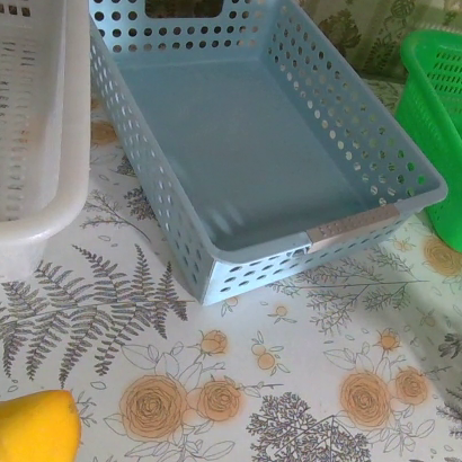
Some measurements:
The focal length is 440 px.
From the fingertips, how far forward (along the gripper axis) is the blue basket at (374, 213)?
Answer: Approx. 21.6 cm.
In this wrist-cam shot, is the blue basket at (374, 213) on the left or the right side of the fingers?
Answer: Right.
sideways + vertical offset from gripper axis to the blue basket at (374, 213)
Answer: Right: 5.8 cm / down: 3.9 cm.
